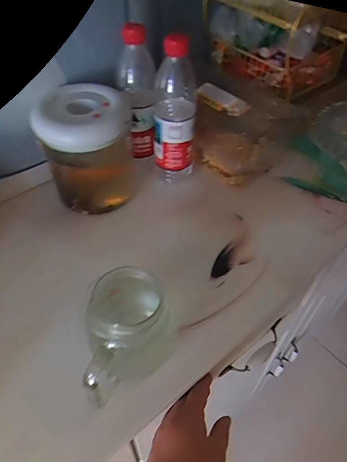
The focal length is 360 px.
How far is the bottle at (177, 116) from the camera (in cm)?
53.6
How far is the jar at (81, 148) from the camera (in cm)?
53.4
